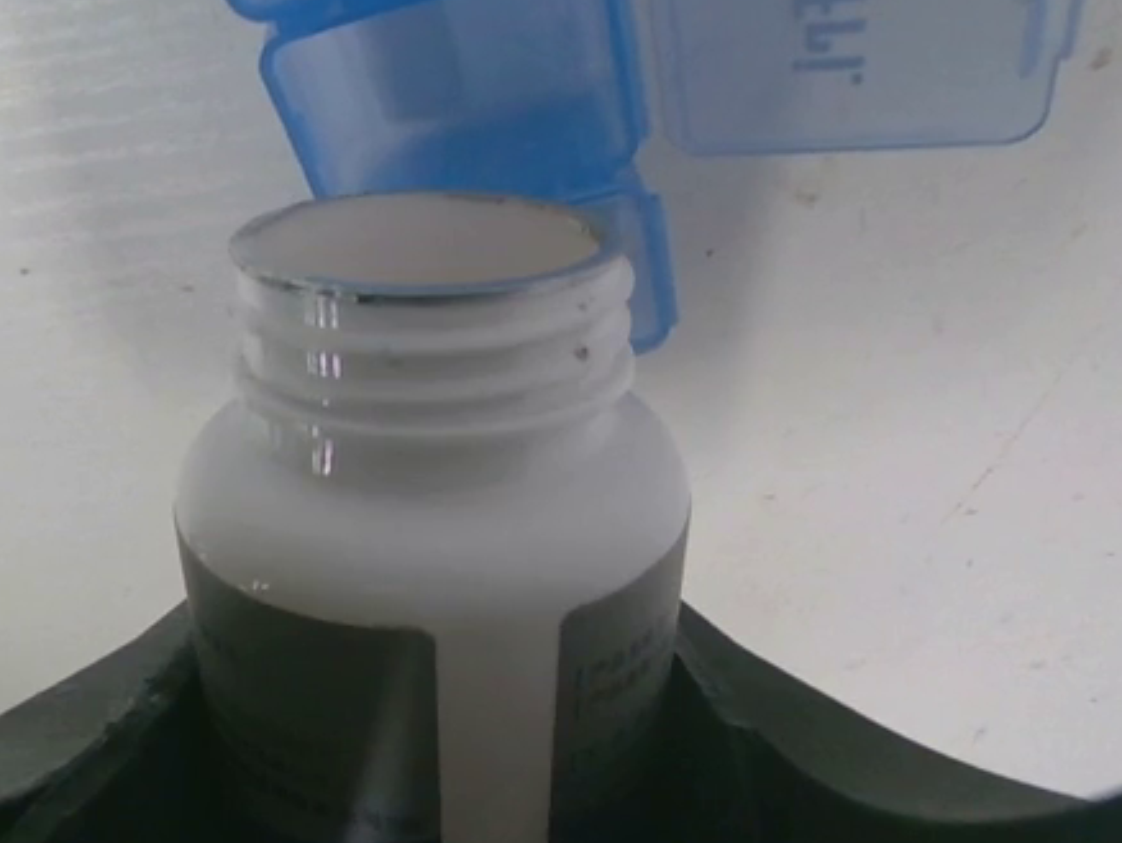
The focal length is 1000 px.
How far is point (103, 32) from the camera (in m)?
0.12
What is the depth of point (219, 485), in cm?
9.3
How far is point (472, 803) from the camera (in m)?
0.09
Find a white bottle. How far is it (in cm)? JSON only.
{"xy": [436, 503], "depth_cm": 8.5}
